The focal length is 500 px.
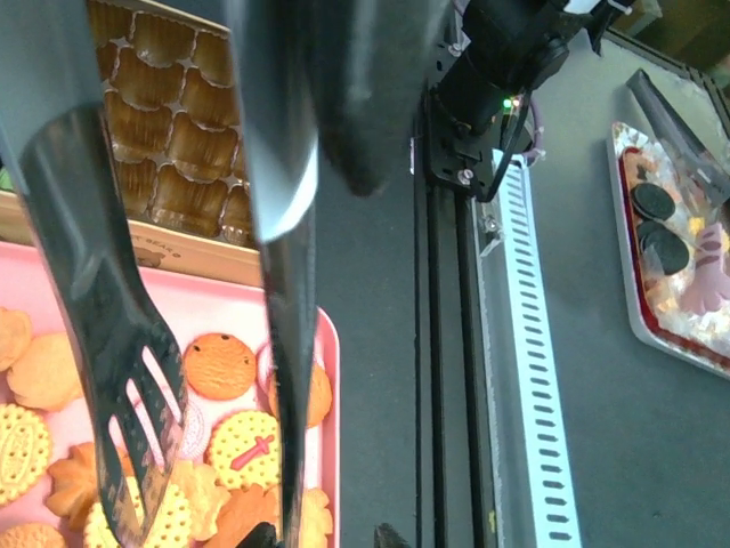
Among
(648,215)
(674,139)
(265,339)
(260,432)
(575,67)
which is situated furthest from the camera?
(575,67)

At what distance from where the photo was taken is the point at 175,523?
22.6 centimetres

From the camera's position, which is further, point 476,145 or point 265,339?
point 476,145

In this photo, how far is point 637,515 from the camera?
1.259 feet

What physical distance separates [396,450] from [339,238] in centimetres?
15.9

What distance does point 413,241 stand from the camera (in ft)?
1.36

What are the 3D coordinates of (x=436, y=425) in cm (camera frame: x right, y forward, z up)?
(4.9, 35.1, -10.6)

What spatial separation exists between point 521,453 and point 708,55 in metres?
3.09

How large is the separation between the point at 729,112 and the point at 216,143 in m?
0.86

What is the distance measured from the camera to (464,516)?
1.068 feet

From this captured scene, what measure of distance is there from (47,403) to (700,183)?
2.111 ft

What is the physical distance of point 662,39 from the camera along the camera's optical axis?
267.2cm

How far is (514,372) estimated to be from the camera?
39.5cm

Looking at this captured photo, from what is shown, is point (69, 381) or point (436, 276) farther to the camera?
point (436, 276)

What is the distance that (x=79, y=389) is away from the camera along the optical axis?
0.25m

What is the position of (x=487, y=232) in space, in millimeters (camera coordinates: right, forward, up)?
(108, 453, 37)

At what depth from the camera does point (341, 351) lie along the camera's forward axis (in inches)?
13.39

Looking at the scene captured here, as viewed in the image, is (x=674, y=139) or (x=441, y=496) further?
(x=674, y=139)

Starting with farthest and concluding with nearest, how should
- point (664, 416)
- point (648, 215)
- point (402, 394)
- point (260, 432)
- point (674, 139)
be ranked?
point (674, 139) → point (648, 215) → point (664, 416) → point (402, 394) → point (260, 432)

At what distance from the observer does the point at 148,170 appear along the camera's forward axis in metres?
0.29

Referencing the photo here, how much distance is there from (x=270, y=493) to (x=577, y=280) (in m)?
0.35

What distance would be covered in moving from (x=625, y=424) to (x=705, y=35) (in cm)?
293.5

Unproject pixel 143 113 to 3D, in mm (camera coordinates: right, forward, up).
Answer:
(-141, 304, 102)
